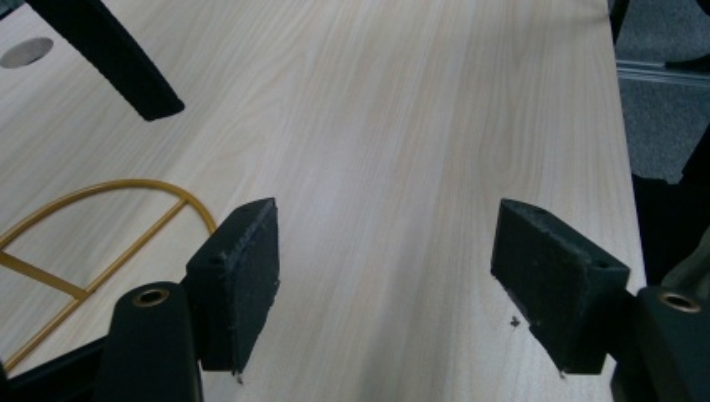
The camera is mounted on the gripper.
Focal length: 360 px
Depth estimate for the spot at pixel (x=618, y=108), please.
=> about 239 mm
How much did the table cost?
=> The photo doesn't show what the table cost, so I can't tell.
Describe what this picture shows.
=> Two dark gripper fingers reach over a pale wood-look tabletop, with a yellowish-brown curved frame on the left, a black bar at the upper left, and a dark carpeted floor beyond the table's right edge.
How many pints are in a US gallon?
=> 8 pints
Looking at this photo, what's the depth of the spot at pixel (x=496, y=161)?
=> about 225 mm
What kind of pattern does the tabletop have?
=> The tabletop has a light, streaky wood-grain pattern.
